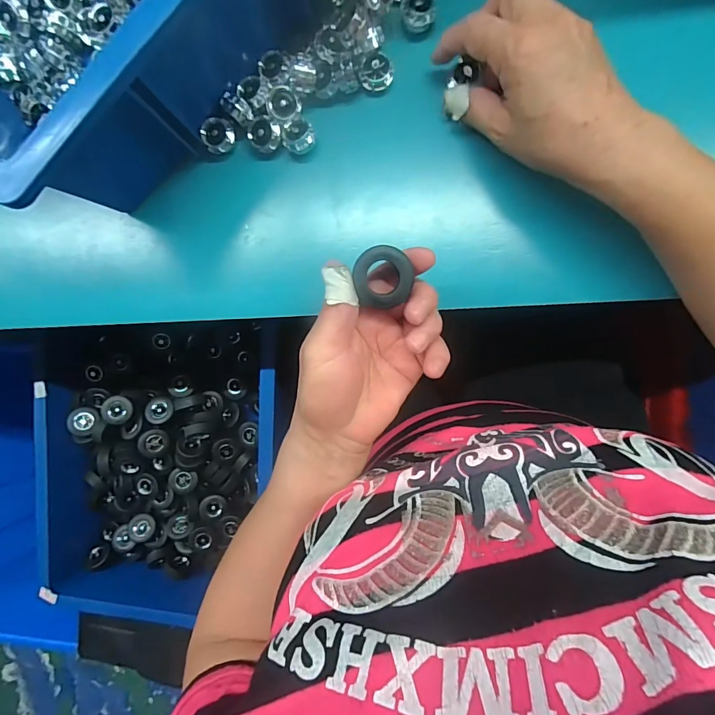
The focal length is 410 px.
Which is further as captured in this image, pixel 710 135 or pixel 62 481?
pixel 62 481

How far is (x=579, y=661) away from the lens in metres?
0.143

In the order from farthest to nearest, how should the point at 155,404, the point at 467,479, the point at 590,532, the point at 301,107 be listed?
the point at 155,404 → the point at 301,107 → the point at 467,479 → the point at 590,532

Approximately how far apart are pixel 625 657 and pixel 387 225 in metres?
0.277

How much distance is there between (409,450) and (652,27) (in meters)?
0.382

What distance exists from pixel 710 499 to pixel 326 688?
19.1 cm

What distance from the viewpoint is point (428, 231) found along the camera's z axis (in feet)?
1.013

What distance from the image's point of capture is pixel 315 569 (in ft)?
0.729

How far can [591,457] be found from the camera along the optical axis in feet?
0.741

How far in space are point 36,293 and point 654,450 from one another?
46.2 centimetres

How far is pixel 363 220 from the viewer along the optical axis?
31.5cm

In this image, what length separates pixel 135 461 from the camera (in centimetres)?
53.5

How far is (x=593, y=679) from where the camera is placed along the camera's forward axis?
137 millimetres

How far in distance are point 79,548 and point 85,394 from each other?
8.38 inches

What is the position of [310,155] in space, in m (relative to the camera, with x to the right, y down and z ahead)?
(-0.037, -0.156, 0.315)

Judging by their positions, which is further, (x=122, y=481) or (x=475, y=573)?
(x=122, y=481)

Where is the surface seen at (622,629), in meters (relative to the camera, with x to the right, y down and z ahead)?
(0.095, 0.098, 0.147)

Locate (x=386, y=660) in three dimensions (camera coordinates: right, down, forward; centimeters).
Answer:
(1.2, 12.2, 16.5)

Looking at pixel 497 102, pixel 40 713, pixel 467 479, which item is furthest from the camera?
pixel 40 713

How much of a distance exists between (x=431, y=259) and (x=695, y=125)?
0.880 feet

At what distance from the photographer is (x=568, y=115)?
233mm

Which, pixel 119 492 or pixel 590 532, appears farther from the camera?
pixel 119 492

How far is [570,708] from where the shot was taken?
133 millimetres
